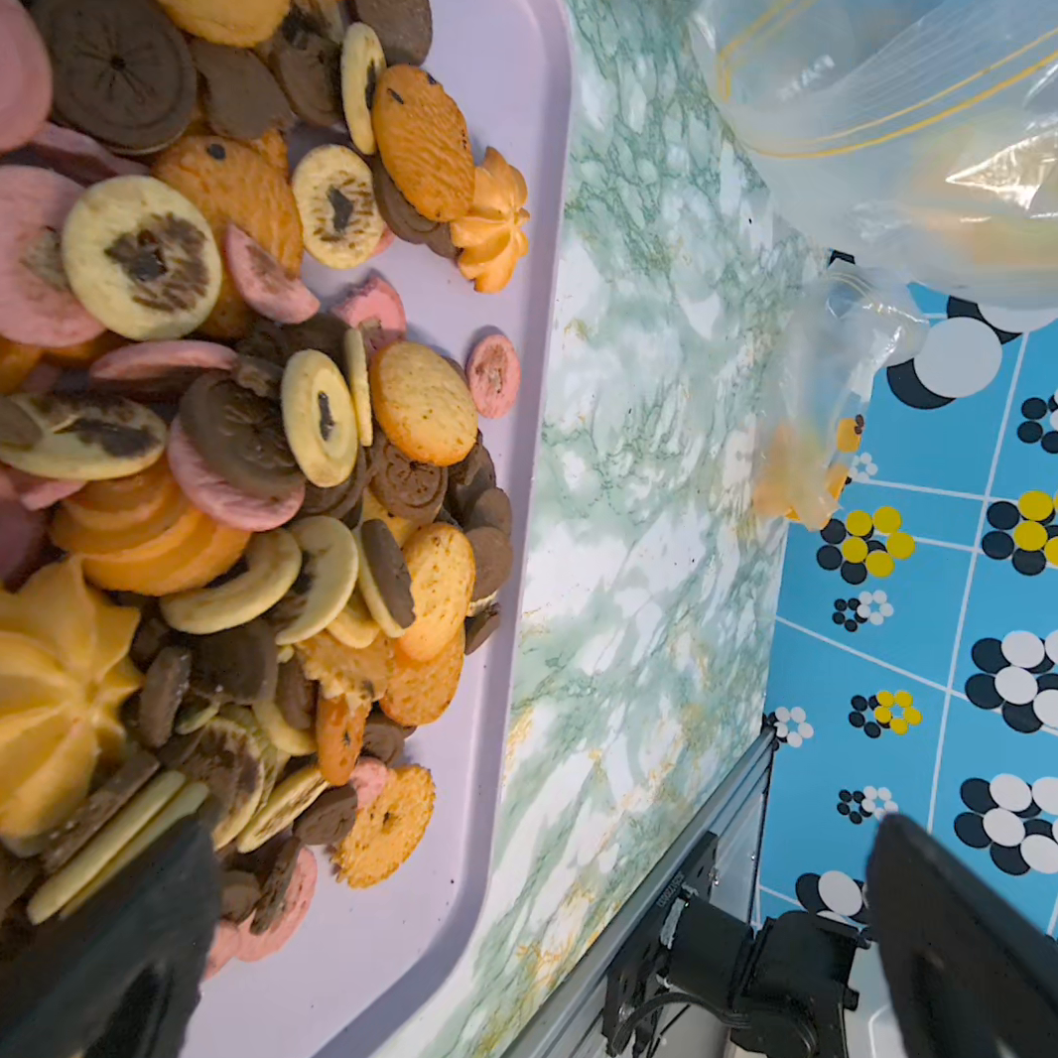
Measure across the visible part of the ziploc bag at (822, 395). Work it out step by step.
True size ≈ 8.6 cm
Endpoints: (771, 369), (864, 416)
Apparent size = sqrt((864 - 771)^2 + (416 - 369)^2) = 104 px
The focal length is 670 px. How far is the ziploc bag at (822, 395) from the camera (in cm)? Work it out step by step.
Depth = focal length * true size / apparent size = 670 * 8.6 / 104 = 55.4 cm
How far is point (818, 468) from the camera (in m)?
0.56
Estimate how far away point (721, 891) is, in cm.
70.2
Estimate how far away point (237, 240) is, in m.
0.15
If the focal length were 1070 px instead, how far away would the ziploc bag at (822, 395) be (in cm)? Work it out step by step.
Depth = focal length * true size / apparent size = 1070 * 8.6 / 104 = 88.5 cm
